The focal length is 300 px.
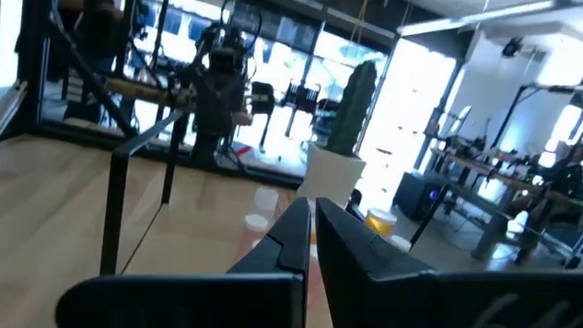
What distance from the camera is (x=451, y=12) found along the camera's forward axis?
3.629 m

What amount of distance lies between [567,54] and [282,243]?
4866 mm

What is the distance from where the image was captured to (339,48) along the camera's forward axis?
3.661m

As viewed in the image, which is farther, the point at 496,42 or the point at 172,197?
the point at 496,42

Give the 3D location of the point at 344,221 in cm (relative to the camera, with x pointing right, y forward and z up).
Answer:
(1.5, 8.5, -1.6)

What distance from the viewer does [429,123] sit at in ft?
13.000

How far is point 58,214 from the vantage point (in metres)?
0.405

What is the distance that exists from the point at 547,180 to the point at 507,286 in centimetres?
386.2

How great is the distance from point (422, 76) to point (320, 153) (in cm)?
377.2

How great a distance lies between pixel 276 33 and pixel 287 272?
373.4cm

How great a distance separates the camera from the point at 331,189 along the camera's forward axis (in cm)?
65.9

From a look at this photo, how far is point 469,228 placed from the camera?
3.422 meters

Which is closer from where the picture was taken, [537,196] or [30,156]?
[30,156]

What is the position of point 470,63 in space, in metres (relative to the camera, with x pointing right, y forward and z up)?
(2.258, 3.778, 1.274)

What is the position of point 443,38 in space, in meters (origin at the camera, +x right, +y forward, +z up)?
(1.939, 3.817, 1.603)

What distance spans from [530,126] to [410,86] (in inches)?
57.59

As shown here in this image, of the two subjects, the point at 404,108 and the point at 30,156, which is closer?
the point at 30,156

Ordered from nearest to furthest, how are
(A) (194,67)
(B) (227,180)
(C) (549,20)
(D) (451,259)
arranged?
(A) (194,67), (B) (227,180), (D) (451,259), (C) (549,20)

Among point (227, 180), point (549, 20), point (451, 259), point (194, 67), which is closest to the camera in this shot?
point (194, 67)

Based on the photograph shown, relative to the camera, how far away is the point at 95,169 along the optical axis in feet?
1.843

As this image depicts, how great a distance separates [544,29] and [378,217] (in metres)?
4.405

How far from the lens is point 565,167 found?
2940mm

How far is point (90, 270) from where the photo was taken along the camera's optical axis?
331 mm
